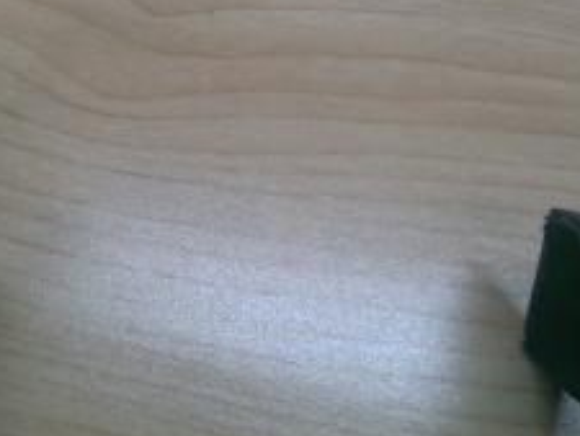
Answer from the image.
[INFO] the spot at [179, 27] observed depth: 4.9 inches.
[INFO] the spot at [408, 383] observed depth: 3.9 inches.
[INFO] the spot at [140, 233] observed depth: 4.1 inches.
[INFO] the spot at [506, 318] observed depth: 4.2 inches.
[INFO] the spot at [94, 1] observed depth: 4.9 inches.
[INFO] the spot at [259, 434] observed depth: 3.6 inches.
